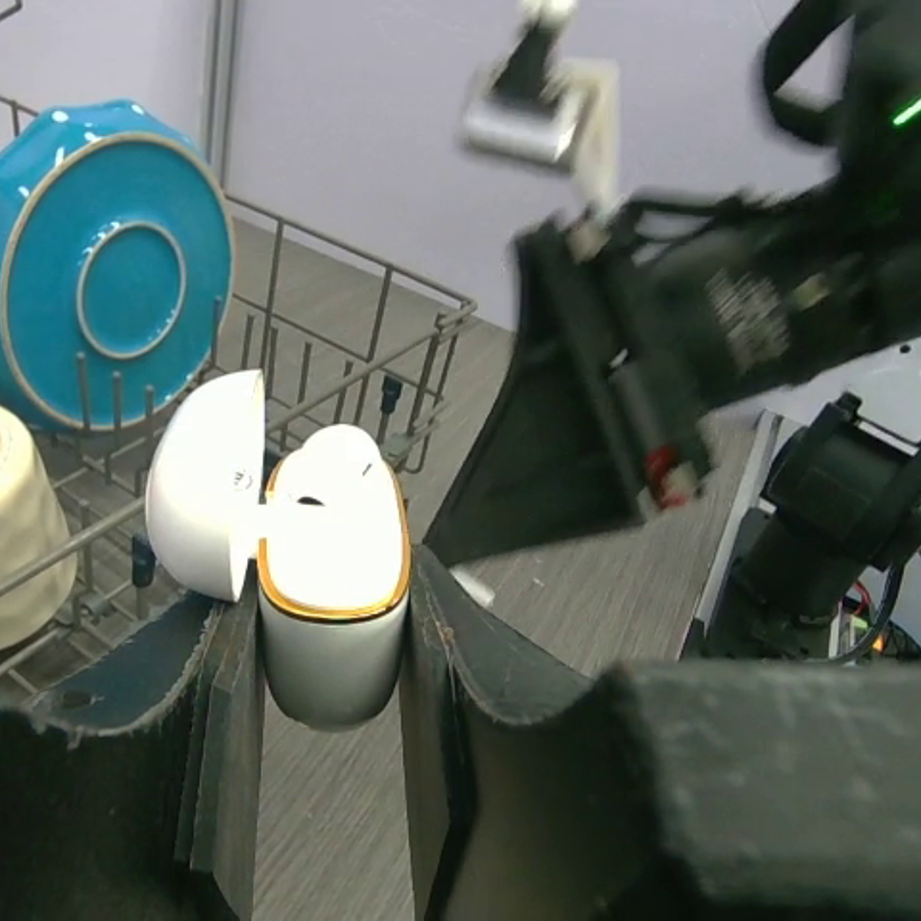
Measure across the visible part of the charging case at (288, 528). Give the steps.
Actual size ≈ 5.0 cm
Edges: (185, 403), (400, 662)
Size in the image = sqrt((400 - 185)^2 + (662 - 403)^2) = 337 px
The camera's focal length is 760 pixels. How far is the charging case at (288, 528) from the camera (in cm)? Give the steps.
Distance = focal length * actual size / size in the image = 760 * 5.0 / 337 = 11.3 cm
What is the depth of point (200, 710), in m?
0.07
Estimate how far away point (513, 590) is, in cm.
48.6
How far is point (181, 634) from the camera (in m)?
0.09
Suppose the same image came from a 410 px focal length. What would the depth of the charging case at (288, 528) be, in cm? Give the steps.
Distance = focal length * actual size / size in the image = 410 * 5.0 / 337 = 6.1 cm
